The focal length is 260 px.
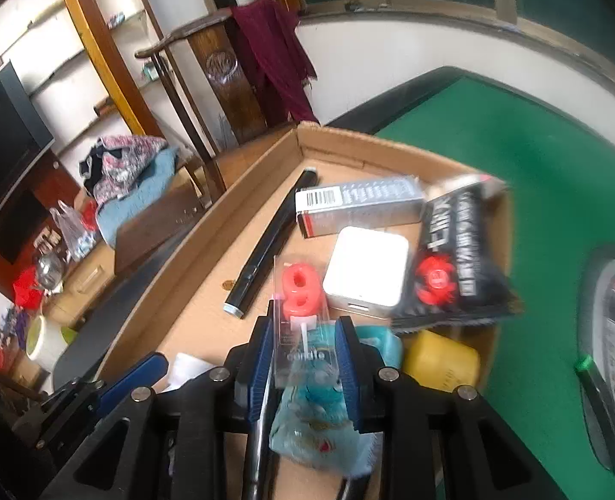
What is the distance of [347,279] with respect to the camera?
0.485ft

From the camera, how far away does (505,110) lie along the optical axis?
293mm

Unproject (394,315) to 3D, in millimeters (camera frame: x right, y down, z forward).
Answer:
(48, 36, 136)

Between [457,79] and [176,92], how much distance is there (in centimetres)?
78.0

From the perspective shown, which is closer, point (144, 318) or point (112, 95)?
point (144, 318)

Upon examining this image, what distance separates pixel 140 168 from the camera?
1.118m

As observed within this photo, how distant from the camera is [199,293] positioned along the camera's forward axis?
7.63 inches

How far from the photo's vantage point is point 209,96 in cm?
142.8

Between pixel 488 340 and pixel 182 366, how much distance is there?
0.171m

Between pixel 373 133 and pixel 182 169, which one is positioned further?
pixel 182 169

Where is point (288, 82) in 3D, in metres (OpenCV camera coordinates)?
(-0.059, -0.565, 0.762)

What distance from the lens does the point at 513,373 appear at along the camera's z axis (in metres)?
0.116

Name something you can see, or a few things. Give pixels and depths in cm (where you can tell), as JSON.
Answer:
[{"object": "white square box", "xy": [367, 272], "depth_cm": 14.8}, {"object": "green table", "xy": [529, 170]}, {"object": "black packet", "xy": [457, 260], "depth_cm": 12.0}, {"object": "long black marker", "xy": [268, 247], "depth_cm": 19.0}, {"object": "pale blue pouch", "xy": [315, 427], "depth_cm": 10.5}, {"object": "clear candle pack", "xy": [300, 315]}]

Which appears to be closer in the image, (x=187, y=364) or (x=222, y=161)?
(x=187, y=364)

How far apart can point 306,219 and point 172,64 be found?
1.591 metres

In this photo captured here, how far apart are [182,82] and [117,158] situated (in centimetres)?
62.1

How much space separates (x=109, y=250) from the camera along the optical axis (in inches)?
44.00

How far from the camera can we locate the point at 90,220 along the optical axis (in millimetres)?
1038
